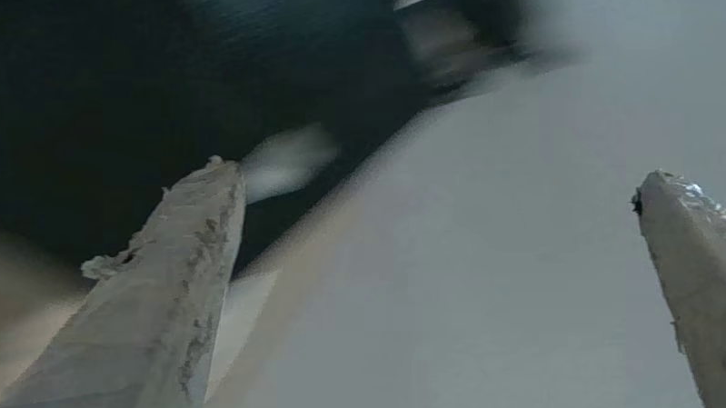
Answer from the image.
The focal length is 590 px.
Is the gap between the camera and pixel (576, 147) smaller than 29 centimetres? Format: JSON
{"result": false}
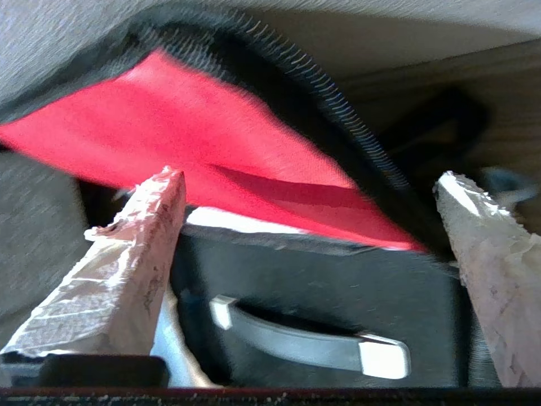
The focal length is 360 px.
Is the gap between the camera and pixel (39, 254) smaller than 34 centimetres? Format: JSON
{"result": false}
